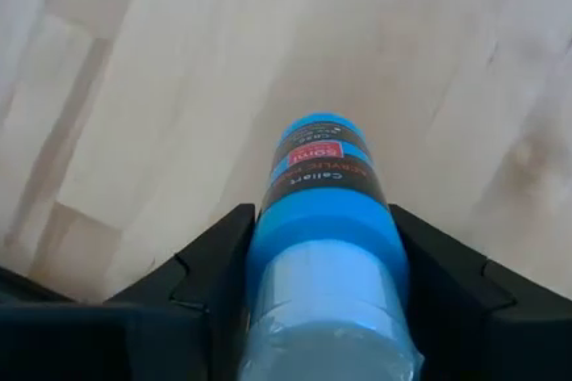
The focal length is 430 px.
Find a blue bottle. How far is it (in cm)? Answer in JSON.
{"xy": [328, 262], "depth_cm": 7.1}
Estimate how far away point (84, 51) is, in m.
0.25
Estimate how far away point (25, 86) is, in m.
0.26
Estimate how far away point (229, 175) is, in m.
0.26
